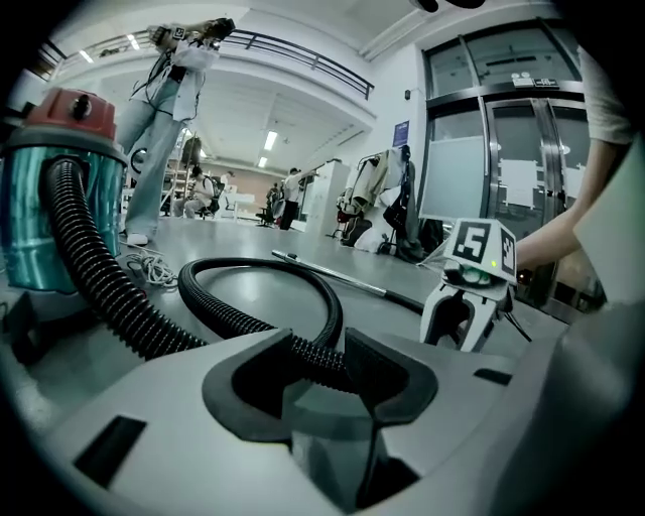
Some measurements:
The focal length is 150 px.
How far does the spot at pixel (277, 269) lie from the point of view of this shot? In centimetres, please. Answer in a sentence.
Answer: Looking through the camera, the spot at pixel (277, 269) is about 62.8 cm away.
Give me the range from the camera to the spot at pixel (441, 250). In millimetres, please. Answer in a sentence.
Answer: The distance from the camera to the spot at pixel (441, 250) is 1419 mm.
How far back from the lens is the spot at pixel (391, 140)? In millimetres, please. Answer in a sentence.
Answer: Looking through the camera, the spot at pixel (391, 140) is about 2104 mm away.
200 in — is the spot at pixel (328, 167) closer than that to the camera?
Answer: yes
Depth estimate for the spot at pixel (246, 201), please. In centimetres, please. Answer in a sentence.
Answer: The depth of the spot at pixel (246, 201) is 441.5 cm.
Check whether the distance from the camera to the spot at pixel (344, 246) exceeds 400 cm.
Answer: no
